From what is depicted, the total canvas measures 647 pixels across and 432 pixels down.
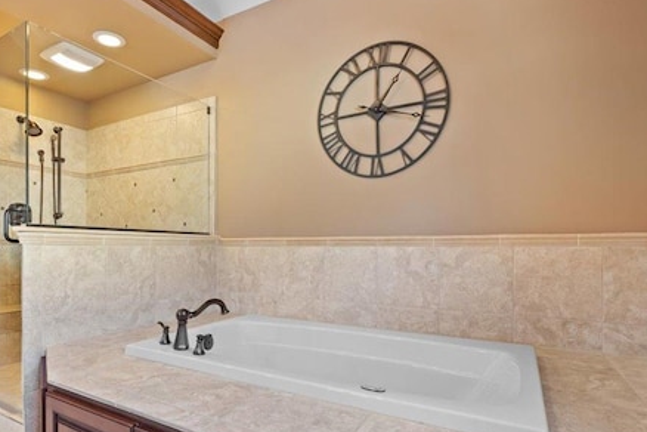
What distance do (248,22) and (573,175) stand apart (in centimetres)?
212

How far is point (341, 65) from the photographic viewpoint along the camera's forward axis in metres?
2.32

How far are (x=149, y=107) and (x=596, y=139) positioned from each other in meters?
2.74

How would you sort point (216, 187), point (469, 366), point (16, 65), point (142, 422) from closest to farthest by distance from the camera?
1. point (142, 422)
2. point (469, 366)
3. point (16, 65)
4. point (216, 187)

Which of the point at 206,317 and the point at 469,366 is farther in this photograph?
the point at 206,317

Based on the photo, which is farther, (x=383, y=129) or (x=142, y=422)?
(x=383, y=129)

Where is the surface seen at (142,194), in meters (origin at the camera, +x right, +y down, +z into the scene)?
(-1.33, -0.15, 2.67)

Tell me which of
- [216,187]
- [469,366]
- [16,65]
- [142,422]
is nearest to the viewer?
[142,422]

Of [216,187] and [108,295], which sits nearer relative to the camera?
[108,295]

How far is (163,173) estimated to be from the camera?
2.73 metres

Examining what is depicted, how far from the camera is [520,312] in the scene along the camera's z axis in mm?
1825

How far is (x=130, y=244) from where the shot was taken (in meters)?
1.98

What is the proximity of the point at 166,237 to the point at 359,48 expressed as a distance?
5.12ft

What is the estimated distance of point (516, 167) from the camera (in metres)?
1.92

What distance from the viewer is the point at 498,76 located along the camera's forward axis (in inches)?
77.9

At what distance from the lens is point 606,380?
1348 mm

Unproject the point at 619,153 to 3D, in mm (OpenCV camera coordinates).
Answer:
(1227, -251, 1788)

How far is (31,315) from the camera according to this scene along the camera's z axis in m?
1.50

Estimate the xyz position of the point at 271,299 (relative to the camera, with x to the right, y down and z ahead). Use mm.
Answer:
(-340, 531, 2347)

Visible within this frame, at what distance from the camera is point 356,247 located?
2164 mm

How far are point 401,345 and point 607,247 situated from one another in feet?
3.13

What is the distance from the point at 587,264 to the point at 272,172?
1701mm

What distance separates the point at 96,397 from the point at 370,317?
1.39 metres
